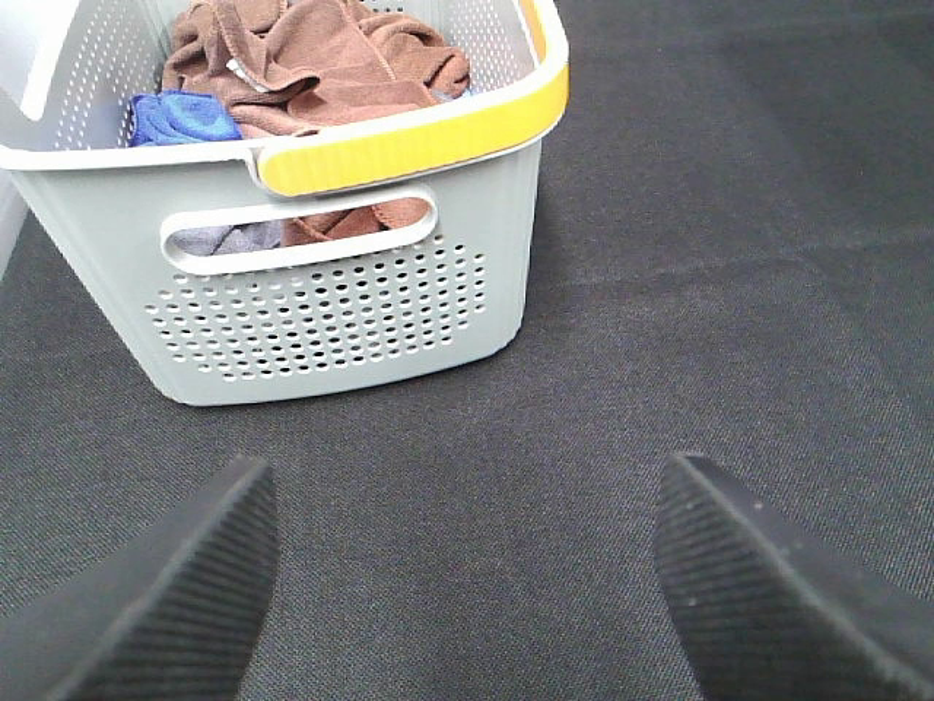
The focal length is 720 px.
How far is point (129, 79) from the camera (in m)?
0.509
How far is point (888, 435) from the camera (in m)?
0.406
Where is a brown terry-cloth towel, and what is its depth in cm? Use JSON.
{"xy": [314, 59], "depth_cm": 56.0}
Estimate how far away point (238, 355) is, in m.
0.387
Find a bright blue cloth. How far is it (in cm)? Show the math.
Location: (174, 117)
Endpoints: (130, 119), (230, 115)
Apparent size = √((230 − 130)² + (119 − 115)²) = 100 px
True size ≈ 7.2 cm
Depth = focal length × true size / apparent size = 720 × 7.2 / 100 = 51.8 cm
